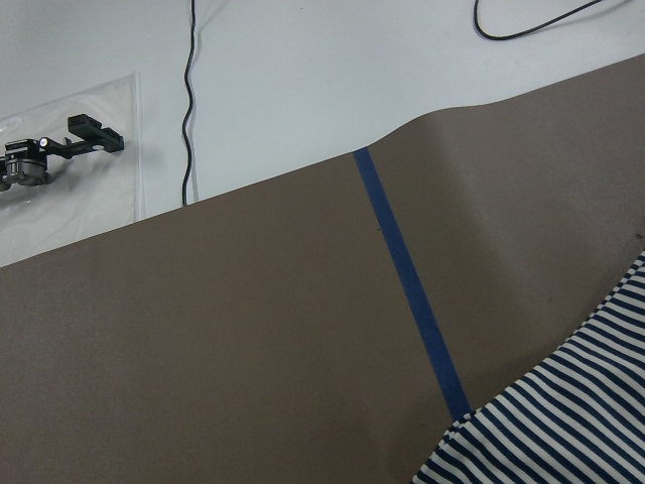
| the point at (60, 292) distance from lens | 0.309m |
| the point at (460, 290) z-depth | 0.254m |
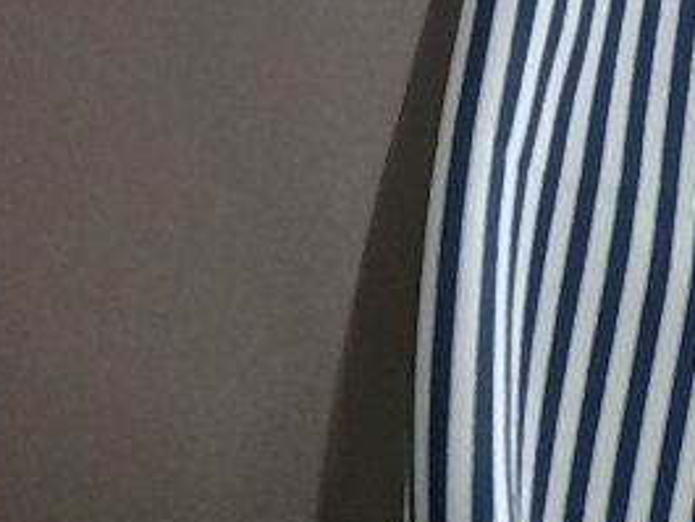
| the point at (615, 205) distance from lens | 0.184m |
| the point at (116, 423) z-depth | 0.165m |
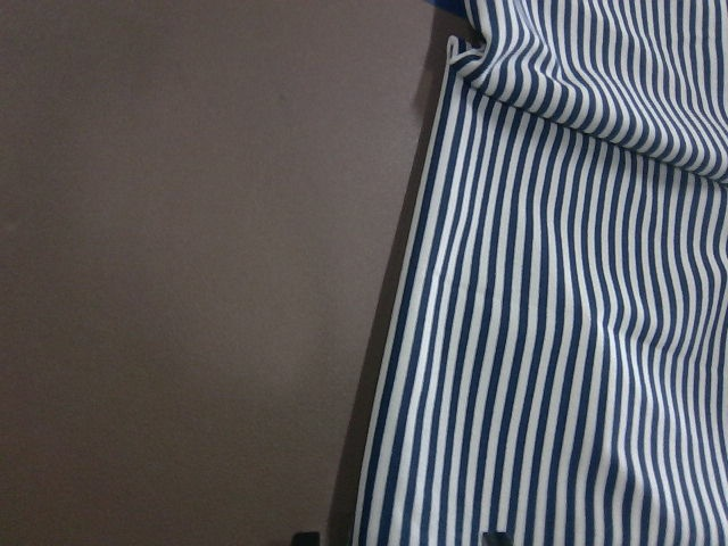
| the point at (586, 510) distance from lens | 0.179m |
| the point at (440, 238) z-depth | 0.183m |
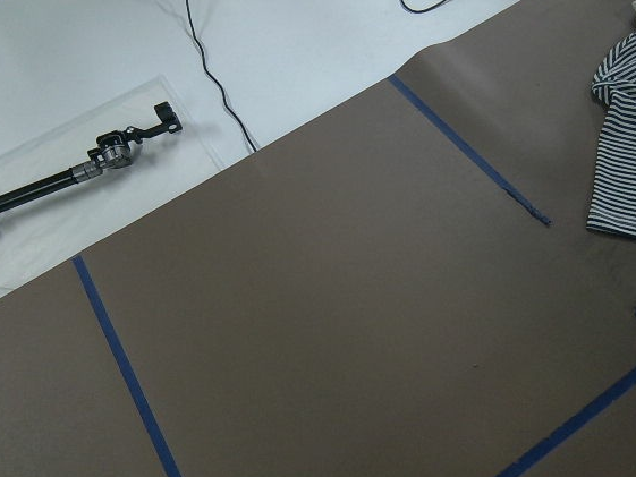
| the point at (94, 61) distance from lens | 0.856m |
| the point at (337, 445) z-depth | 0.431m |
